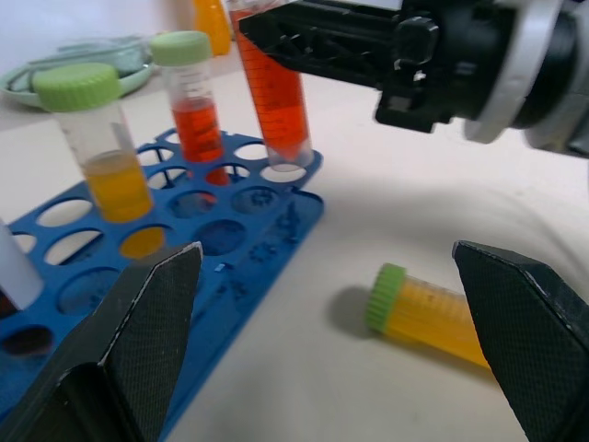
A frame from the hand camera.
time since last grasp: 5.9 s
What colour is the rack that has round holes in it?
The rack is blue.
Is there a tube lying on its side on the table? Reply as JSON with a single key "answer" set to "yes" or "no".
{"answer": "yes"}
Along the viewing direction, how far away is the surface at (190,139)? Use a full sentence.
From where the picture was taken, the surface at (190,139) is about 9.2 inches away.
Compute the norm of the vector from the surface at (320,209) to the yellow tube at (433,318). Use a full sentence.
As the crow flies, the surface at (320,209) to the yellow tube at (433,318) is 4.7 inches.
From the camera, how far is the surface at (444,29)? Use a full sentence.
Measured from the camera, the surface at (444,29) is 5.3 inches away.
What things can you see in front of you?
I can see a rack with round holes, several tubes with coloured contents, another robot gripper, a pale table and my own gripper fingers.
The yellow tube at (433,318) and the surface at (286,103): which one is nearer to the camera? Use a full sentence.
When the yellow tube at (433,318) and the surface at (286,103) are compared by distance to the camera, the closer is the yellow tube at (433,318).
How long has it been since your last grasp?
It has been 5.9 seconds since my last grasp.
